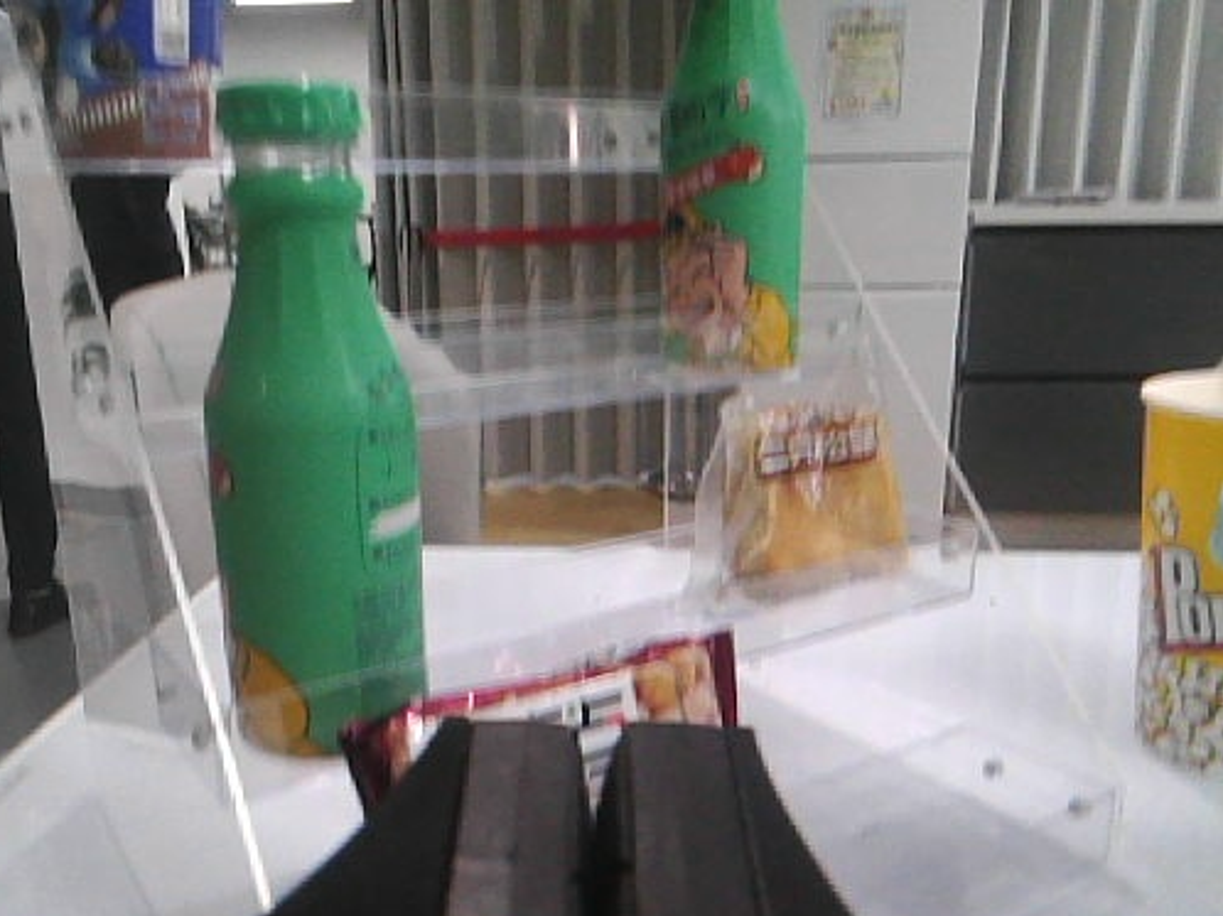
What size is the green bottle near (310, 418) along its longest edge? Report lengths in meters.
0.200 meters
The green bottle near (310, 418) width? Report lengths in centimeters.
6.2 centimeters
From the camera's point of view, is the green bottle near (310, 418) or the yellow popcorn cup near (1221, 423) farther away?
the yellow popcorn cup
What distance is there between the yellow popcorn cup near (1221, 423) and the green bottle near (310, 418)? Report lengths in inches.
15.6 inches
